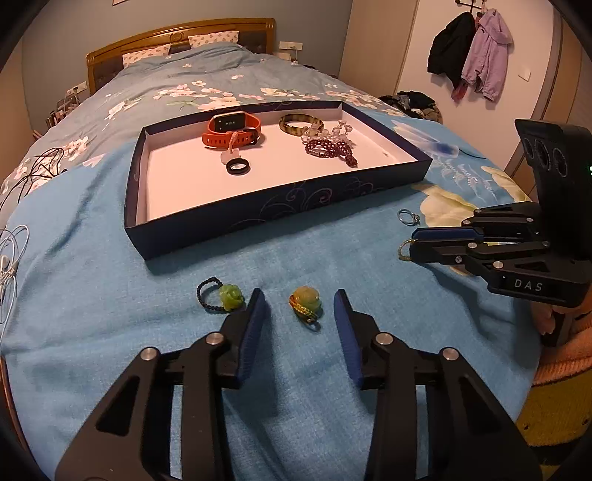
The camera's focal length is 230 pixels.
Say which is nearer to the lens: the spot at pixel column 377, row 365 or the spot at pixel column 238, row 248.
spot at pixel column 377, row 365
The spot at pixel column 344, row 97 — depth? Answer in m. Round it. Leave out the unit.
0.76
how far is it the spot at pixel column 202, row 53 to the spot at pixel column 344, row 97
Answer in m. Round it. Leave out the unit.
1.31
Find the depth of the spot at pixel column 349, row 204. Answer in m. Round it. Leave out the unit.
0.19
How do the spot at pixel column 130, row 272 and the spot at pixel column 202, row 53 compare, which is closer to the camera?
spot at pixel column 130, row 272
